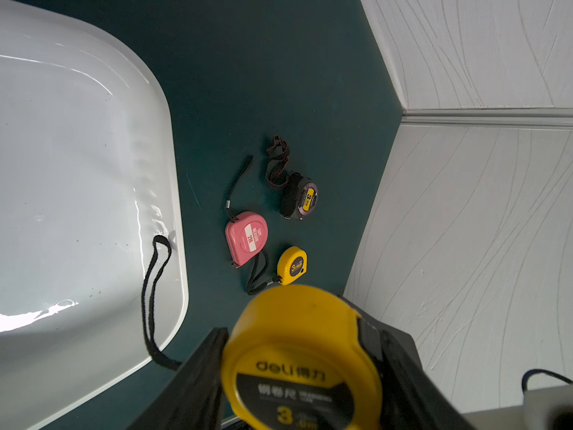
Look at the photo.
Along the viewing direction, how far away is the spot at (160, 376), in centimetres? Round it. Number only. 31
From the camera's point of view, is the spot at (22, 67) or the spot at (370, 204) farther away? spot at (370, 204)
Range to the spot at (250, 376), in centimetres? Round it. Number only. 8
